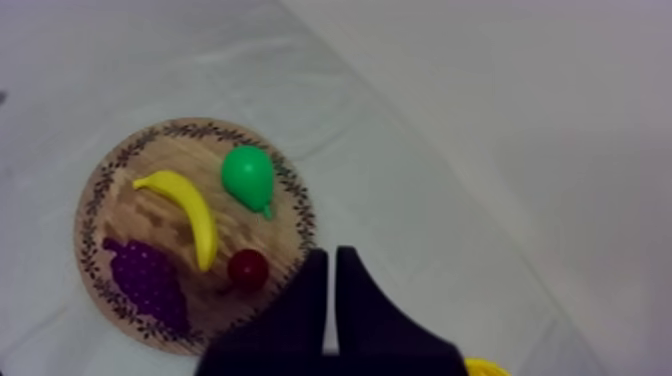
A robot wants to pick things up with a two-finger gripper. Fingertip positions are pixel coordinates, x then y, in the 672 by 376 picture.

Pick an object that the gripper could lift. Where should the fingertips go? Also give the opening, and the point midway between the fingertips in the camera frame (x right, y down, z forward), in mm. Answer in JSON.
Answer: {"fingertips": [[175, 217], [206, 194]], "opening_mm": 49, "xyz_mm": [-188, 20, 443]}

